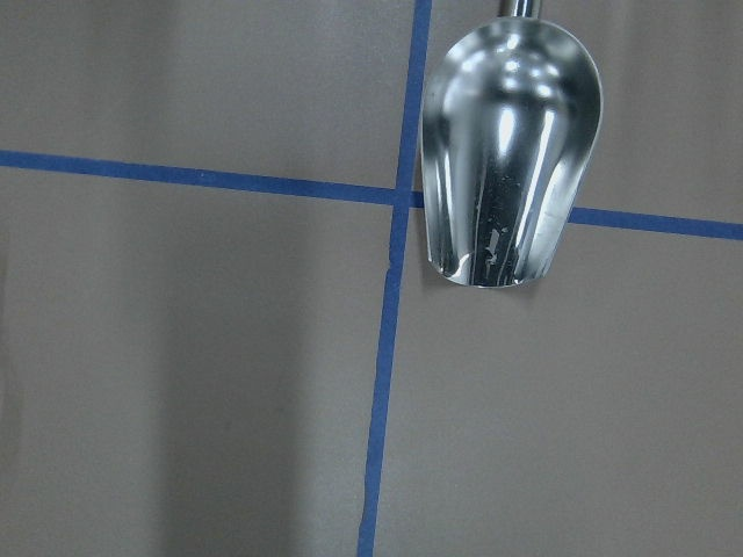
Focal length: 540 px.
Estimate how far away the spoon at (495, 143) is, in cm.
31.3
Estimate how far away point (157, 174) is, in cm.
32.9
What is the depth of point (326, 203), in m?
0.330
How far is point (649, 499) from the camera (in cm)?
33.8
